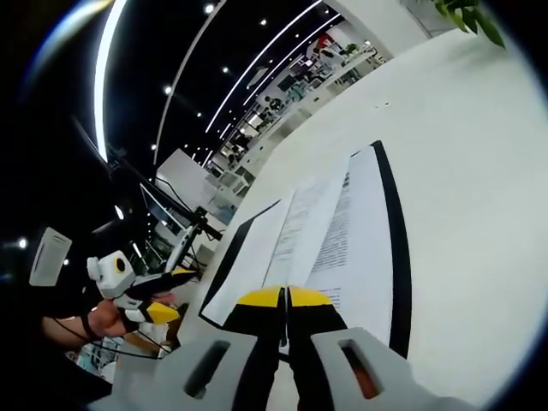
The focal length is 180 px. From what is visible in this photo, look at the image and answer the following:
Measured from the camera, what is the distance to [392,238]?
0.144m

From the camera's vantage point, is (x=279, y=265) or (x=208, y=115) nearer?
(x=279, y=265)

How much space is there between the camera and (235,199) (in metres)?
3.659

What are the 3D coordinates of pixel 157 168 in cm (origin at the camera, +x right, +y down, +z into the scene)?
(-337.6, -112.6, 401.4)

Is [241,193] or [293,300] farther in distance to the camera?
[241,193]

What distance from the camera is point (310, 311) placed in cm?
8.0

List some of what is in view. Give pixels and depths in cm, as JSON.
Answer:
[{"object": "printed page", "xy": [360, 232], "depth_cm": 17.6}]

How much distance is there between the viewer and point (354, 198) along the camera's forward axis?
21.9 cm

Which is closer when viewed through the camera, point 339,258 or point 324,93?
point 339,258

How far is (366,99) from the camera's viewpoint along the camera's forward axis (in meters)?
0.429

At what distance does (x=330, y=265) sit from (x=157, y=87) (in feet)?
12.020

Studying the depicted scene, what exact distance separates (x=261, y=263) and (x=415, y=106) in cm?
40.4

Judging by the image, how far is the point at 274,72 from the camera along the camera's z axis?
15.818ft

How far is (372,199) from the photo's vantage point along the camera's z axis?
19.2 cm

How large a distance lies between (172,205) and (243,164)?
98.47 inches

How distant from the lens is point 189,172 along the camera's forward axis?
4.355m

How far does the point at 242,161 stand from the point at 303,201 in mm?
3050

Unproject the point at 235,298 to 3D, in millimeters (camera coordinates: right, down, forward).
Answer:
(-83, 161, 293)
